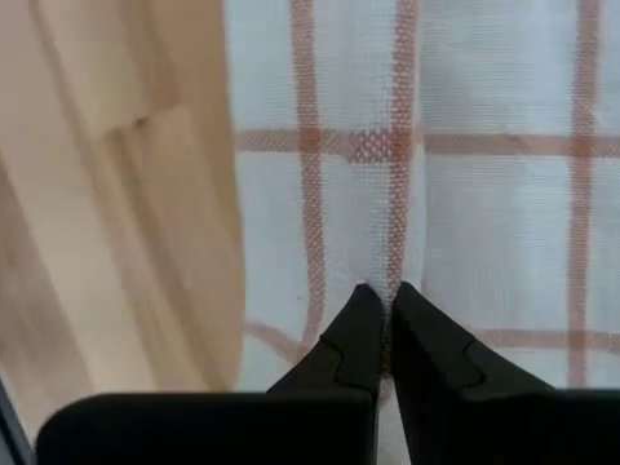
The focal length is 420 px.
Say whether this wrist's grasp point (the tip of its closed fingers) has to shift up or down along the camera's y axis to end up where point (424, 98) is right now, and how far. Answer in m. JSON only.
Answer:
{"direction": "up", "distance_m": 0.062}

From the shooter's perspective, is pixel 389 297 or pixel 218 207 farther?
pixel 218 207

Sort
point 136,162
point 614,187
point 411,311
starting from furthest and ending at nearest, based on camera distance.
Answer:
point 136,162
point 614,187
point 411,311

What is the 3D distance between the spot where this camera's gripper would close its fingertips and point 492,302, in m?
0.06

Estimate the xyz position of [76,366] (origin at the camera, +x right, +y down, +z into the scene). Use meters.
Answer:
(-0.106, 0.061, 0.200)

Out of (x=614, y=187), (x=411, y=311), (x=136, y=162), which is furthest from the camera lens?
(x=136, y=162)

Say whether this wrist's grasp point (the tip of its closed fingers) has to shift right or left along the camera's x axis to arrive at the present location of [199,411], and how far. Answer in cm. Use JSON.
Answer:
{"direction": "left", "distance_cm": 2.9}

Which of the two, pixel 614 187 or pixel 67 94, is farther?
pixel 67 94

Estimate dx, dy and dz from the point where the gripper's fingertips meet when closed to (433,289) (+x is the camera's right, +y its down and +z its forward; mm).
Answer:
(24, 2, 38)

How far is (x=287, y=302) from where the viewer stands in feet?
0.52

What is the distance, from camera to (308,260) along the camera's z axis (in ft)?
0.50

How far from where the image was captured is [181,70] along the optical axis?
0.16 meters

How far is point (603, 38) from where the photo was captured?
11.8 cm

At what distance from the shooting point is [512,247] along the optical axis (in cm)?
13.6

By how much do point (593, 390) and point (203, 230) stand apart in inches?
5.91

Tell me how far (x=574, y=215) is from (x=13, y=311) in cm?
23.7

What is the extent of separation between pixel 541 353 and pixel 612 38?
10.4cm

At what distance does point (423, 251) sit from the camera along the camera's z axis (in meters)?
0.14

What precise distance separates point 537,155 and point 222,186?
11.2cm

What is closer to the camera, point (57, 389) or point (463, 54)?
point (463, 54)

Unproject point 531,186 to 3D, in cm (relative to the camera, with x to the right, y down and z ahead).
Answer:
(7.3, -1.5, 13.2)

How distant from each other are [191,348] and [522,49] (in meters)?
0.17

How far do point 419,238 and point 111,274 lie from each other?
0.13 m

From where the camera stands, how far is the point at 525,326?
0.14 metres

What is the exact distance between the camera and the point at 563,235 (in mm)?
132

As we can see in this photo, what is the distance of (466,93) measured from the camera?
0.13m

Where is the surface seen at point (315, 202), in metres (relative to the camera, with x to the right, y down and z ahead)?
(0.002, -0.010, 0.145)
